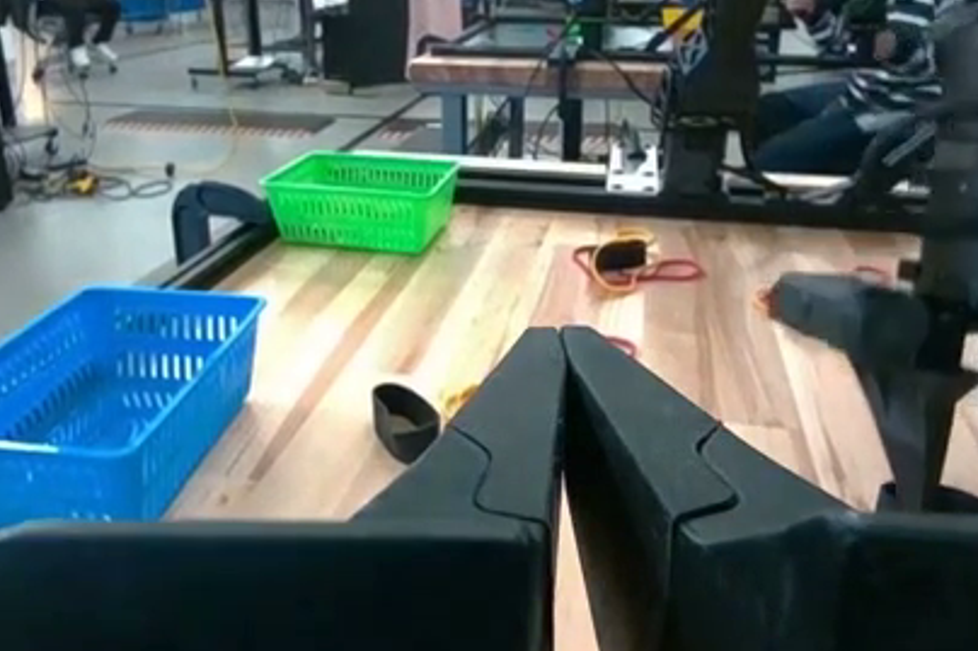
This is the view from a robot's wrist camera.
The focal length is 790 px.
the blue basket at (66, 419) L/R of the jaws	Left
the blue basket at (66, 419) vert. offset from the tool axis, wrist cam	Down by 7.2 in
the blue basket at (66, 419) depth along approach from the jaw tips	10.2 in
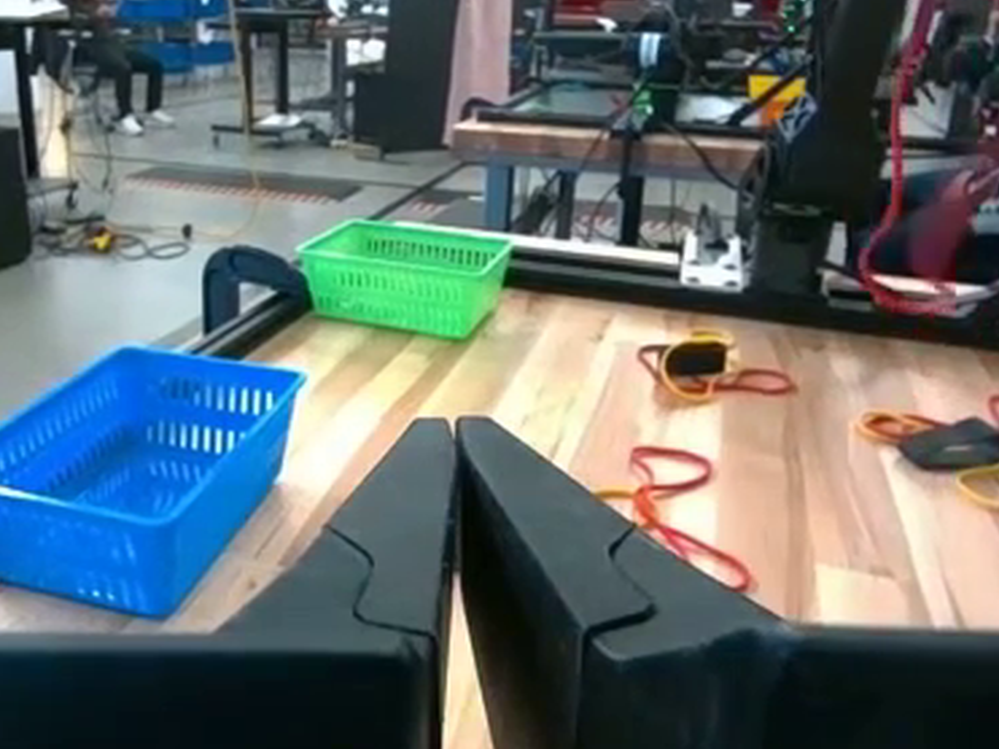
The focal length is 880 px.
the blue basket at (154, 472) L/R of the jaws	Left
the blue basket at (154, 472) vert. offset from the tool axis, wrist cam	Down by 7.3 in
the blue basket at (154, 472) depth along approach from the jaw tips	12.2 in
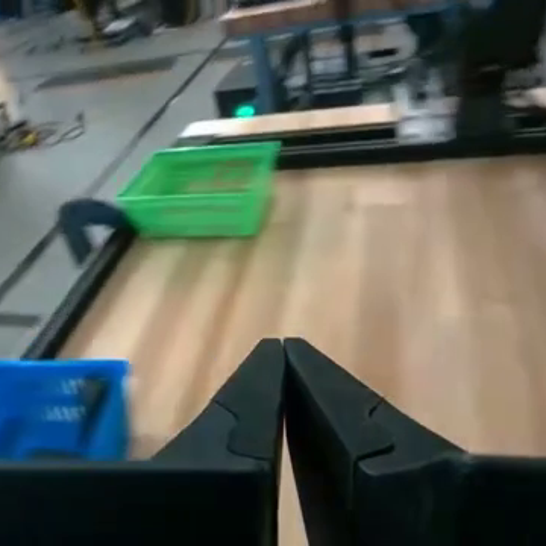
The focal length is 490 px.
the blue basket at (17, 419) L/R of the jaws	Left
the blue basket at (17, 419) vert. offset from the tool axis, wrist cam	Down by 6.2 in
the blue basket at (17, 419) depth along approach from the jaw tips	7.6 in
